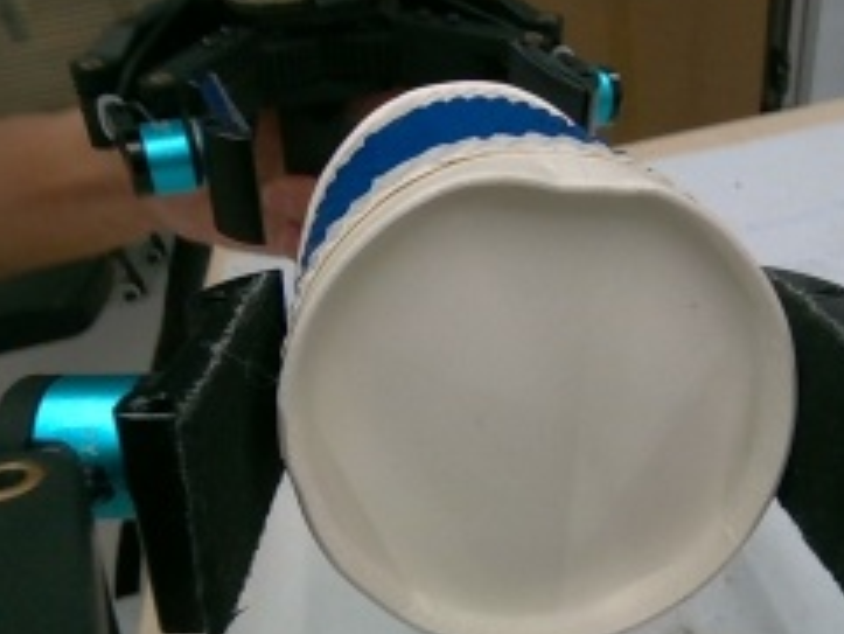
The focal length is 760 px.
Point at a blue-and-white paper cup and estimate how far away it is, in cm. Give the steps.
Position in the image: (541, 376)
Endpoints: (379, 600), (650, 174)
Span in pixels = sqrt((650 - 379)^2 + (600 - 174)^2) = 505 px
True span ≈ 5.8 cm
Depth = focal length * true span / span in pixels = 760 * 5.8 / 505 = 8.7 cm
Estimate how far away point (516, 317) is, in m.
0.08
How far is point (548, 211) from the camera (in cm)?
8.0
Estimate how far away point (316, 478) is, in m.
0.09
